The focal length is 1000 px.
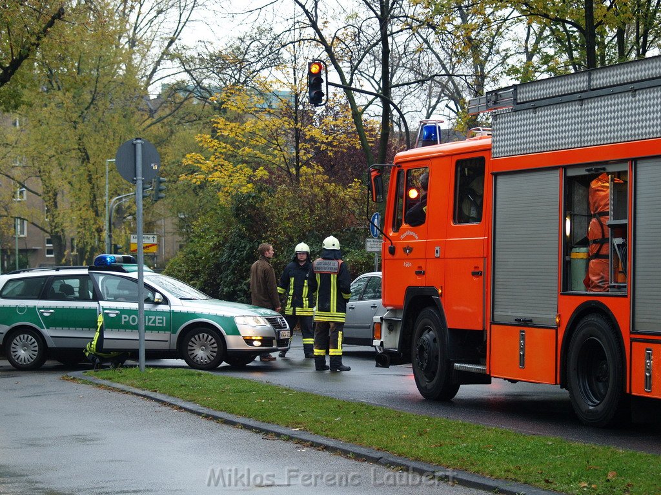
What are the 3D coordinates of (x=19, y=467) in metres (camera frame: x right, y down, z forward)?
(-2.31, 1.64, 7.44)

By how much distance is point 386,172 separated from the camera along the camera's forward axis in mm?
33562

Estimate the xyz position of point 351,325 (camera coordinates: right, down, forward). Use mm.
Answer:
(375, 1389, 17859)

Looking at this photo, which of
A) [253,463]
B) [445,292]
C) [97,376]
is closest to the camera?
[253,463]

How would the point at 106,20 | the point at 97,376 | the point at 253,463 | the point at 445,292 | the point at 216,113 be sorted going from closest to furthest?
the point at 253,463 → the point at 445,292 → the point at 97,376 → the point at 106,20 → the point at 216,113

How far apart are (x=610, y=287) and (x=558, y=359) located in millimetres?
918

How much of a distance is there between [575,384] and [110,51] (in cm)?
4108

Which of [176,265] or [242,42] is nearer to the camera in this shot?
[242,42]

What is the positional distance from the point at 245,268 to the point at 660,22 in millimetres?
13749

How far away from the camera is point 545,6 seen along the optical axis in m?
19.9

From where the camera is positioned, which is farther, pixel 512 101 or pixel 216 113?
pixel 216 113

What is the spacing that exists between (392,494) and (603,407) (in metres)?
3.20

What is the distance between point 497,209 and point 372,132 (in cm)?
2968

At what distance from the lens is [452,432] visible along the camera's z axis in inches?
334

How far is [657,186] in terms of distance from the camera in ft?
27.4

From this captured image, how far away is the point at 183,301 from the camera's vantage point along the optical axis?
15500mm

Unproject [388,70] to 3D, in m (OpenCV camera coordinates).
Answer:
(1.36, -4.18, 23.59)

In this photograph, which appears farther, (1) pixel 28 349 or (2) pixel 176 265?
(2) pixel 176 265

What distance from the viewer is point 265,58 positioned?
2303cm

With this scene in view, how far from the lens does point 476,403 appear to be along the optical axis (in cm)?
1145

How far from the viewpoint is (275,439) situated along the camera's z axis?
8.67 metres

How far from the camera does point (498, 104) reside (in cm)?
1047

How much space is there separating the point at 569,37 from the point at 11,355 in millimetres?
13606
